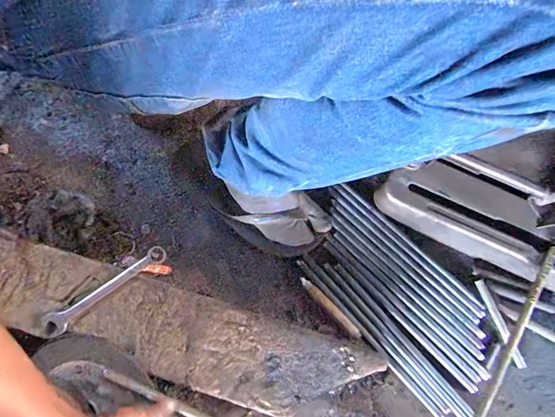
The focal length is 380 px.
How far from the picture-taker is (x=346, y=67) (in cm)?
18.6

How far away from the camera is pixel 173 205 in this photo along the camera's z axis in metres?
0.64

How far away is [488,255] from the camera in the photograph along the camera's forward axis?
58.0 cm

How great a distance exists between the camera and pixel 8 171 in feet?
2.08

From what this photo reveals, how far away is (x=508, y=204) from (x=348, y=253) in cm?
24.7

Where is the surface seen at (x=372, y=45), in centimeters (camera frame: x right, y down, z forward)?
(4.3, -7.5, 17.2)

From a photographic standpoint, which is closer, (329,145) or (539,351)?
(329,145)

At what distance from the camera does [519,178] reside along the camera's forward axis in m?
0.53

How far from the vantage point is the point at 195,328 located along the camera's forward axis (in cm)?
53.4

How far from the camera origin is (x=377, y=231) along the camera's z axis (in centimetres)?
61.6

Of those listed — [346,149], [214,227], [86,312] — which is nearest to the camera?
[346,149]

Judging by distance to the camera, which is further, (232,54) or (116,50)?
(116,50)

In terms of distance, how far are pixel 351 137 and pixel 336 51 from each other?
64 mm

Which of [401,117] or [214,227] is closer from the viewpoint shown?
[401,117]

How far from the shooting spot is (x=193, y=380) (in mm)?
522

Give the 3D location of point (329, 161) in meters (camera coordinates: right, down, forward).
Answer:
(0.041, -0.037, 0.296)

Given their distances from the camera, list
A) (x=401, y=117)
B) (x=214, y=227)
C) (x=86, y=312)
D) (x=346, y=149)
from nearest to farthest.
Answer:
(x=401, y=117)
(x=346, y=149)
(x=86, y=312)
(x=214, y=227)

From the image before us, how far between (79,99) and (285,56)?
596mm

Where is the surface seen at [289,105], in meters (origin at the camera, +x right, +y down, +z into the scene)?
(0.010, -0.079, 0.288)

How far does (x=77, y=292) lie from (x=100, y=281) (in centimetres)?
3.6

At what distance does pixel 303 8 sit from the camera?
176 mm

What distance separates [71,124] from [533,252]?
77.3 centimetres

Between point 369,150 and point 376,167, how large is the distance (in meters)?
0.04
